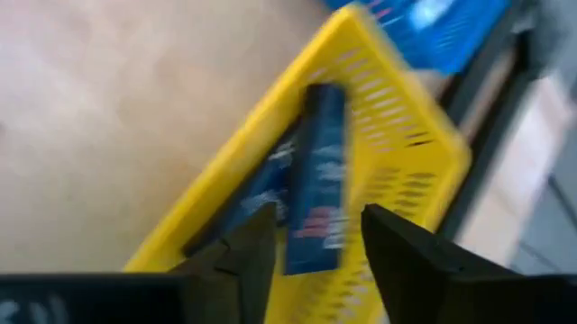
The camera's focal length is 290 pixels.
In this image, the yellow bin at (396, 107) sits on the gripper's right.
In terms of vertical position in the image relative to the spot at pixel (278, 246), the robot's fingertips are further up.
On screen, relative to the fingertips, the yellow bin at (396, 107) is higher.
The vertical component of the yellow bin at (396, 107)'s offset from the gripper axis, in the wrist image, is 28 mm up.
